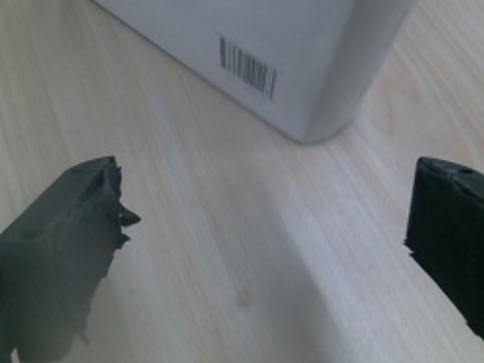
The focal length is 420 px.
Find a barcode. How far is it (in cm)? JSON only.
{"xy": [243, 66], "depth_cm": 16.4}
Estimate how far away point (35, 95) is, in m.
0.188
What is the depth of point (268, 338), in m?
0.147
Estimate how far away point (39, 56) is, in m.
0.197
